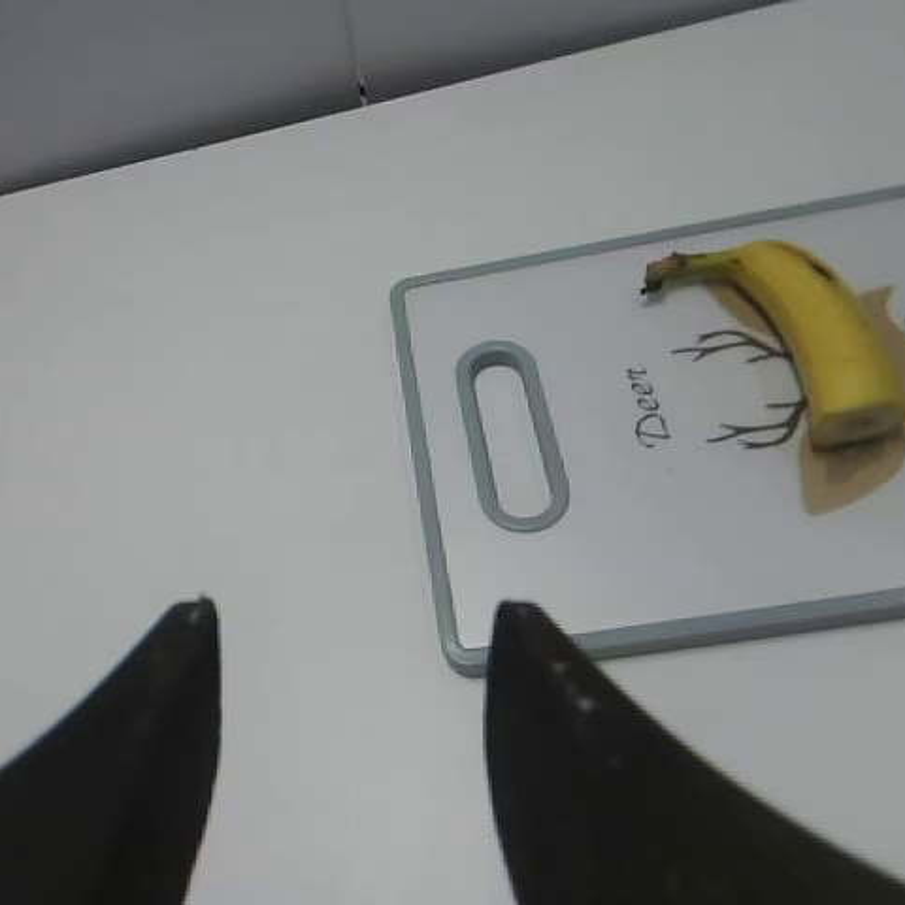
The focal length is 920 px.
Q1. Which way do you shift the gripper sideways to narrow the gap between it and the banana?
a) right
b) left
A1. a)

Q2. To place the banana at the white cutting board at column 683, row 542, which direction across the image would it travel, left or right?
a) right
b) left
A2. b)

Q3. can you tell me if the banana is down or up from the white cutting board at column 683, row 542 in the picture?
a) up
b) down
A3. a)

